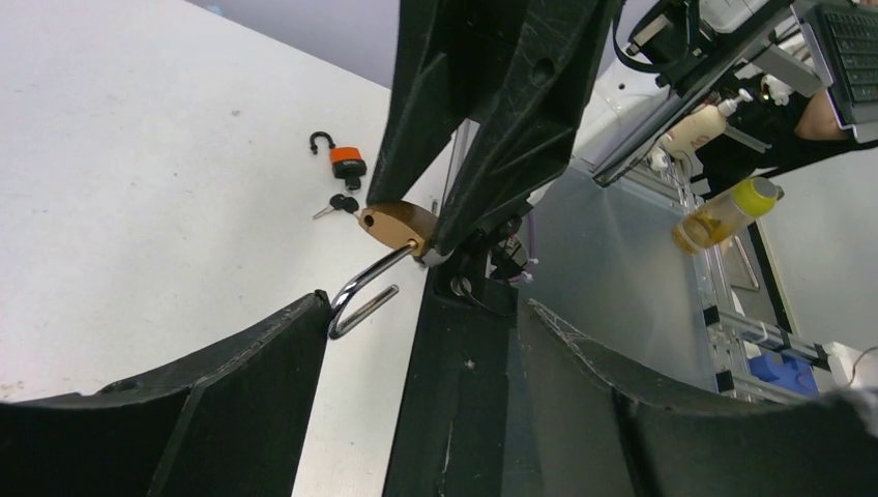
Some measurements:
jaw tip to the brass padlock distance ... 4.3 centimetres
